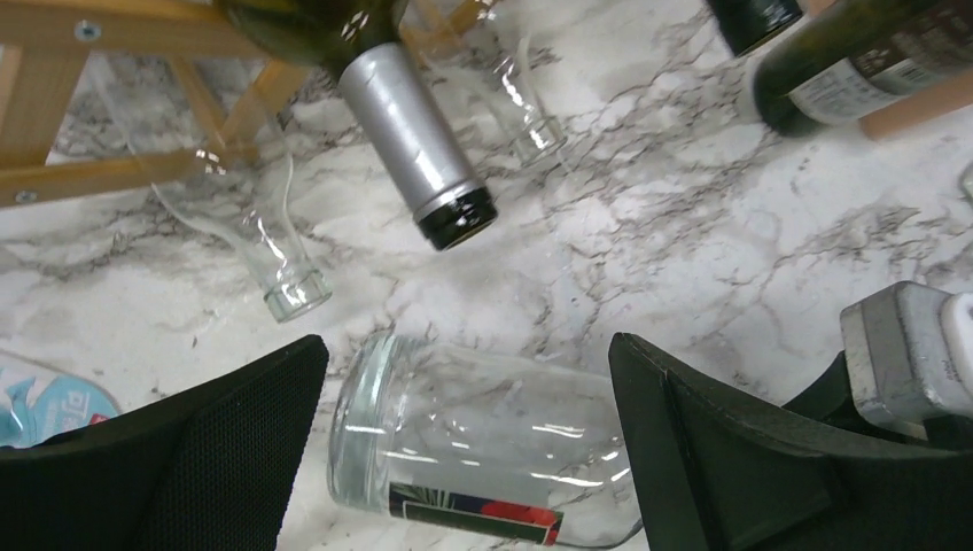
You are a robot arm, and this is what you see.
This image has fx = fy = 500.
From the camera's point of view, does the bottle located at (x=880, y=48) need to move closer or farther to get to the wine rack located at (x=52, y=29)?
Options: closer | farther
=> closer
Horizontally in the image, which side of the gripper is the bottle located at (x=880, y=48) on?
Options: left | right
=> right
If the robot picked up the wine rack located at (x=52, y=29), which horizontal direction would it need to carry it to reach the bottle located at (x=880, y=48)?
Options: left | right
=> right
